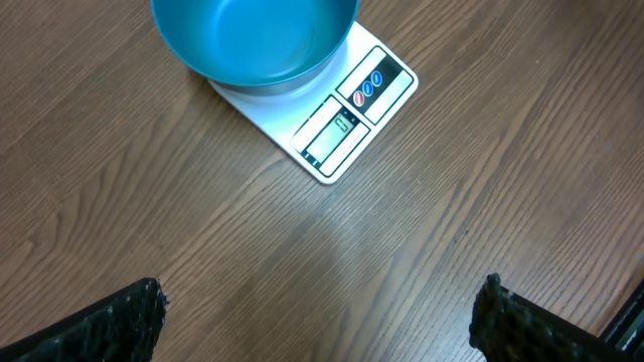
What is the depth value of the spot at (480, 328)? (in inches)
3.7
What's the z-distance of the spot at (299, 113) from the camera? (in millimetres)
329
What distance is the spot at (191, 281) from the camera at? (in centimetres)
32.8
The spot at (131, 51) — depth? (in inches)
14.2
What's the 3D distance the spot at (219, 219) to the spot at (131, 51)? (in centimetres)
21.3
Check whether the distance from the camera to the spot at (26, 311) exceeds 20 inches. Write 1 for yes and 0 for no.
0
